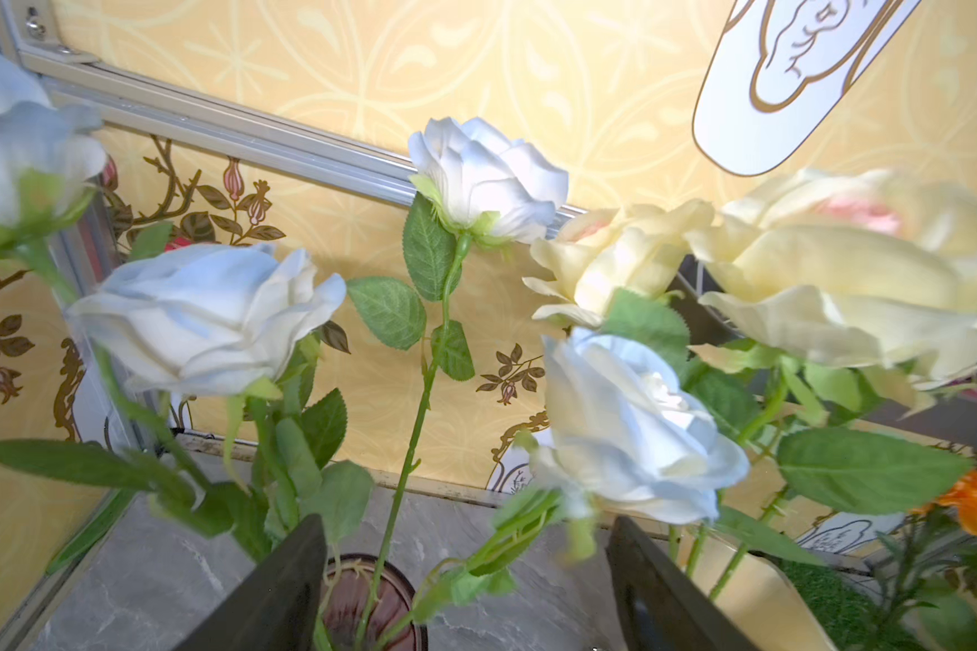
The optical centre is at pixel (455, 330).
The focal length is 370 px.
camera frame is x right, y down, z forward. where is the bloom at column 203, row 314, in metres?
(-0.087, -0.003, 0.127)
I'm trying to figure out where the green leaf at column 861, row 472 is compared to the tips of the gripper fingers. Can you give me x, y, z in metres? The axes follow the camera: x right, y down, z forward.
(0.158, 0.004, 0.052)
